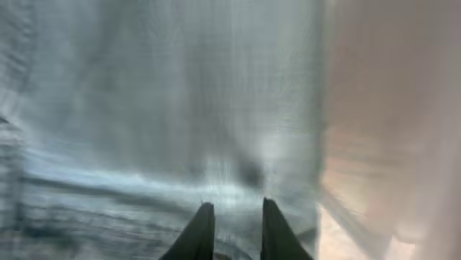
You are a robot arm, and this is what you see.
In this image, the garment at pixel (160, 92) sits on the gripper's left.
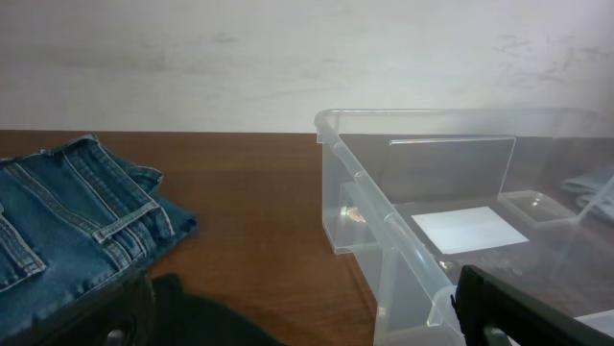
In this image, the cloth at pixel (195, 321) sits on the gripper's left.
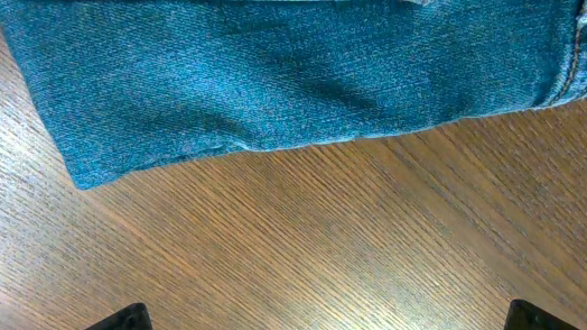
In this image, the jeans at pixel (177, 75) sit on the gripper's left.
